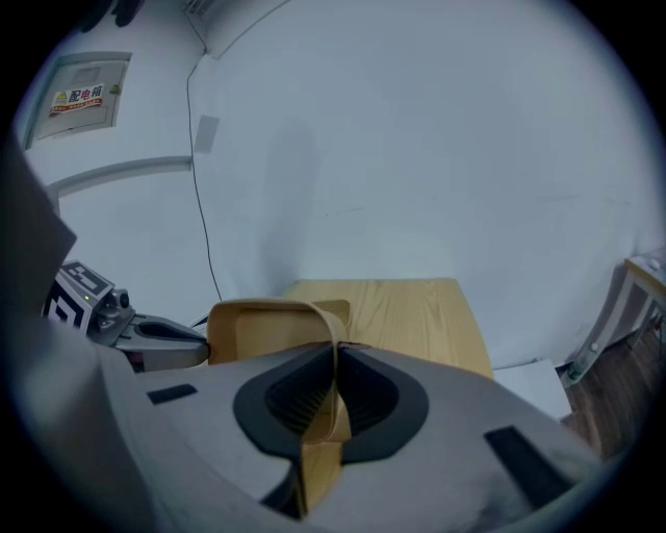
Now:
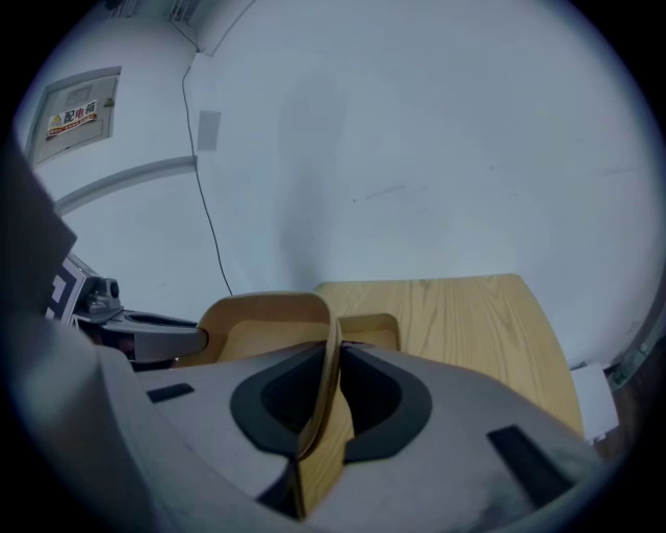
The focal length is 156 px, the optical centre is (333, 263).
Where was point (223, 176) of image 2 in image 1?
[216, 179]
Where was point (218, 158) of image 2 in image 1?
[213, 162]
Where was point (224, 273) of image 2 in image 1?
[212, 270]
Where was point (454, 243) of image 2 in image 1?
[401, 253]
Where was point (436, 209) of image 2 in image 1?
[387, 227]
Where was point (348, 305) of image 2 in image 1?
[316, 298]
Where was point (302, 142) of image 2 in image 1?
[290, 163]
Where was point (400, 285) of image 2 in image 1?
[359, 284]
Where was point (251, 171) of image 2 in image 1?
[243, 179]
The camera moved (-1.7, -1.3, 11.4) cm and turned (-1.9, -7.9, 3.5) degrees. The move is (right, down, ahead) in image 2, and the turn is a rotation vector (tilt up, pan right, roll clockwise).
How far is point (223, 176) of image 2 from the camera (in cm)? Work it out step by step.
Same point in image 1: (216, 179)
Lens distortion: too large to triangulate
Estimated depth ≈ 61.9 cm
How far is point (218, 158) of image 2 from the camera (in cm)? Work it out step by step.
Same point in image 1: (213, 162)
Lens distortion: too large to triangulate
Estimated depth ≈ 58.8 cm
